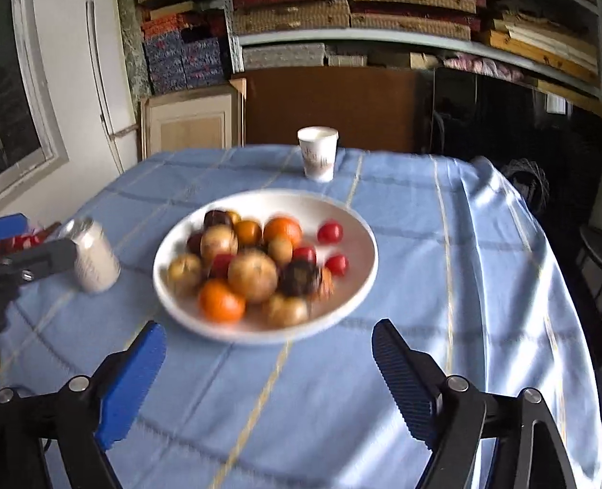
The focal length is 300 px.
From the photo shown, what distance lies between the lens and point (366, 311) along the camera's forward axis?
0.300 meters

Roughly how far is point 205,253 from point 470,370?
0.302 metres

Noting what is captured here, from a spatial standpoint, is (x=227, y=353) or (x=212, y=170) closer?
(x=227, y=353)

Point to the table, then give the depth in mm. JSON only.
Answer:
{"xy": [508, 262], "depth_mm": 336}

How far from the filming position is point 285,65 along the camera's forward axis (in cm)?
121.4

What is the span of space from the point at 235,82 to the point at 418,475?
1488mm

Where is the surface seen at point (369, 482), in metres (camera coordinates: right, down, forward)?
(0.057, 0.178, 0.164)

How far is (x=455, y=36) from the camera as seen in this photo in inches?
35.03

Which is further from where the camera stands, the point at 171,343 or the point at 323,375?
the point at 171,343

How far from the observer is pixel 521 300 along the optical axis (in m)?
0.281

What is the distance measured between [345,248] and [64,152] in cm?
147.9

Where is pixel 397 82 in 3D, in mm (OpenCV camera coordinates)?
(432, -689, 1084)

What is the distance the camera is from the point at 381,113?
1.179 meters

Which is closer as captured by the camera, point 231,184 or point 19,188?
point 231,184

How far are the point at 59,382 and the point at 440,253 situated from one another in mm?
493

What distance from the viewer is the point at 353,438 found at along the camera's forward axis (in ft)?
0.641

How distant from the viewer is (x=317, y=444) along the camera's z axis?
0.636ft

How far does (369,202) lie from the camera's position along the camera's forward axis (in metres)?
0.474
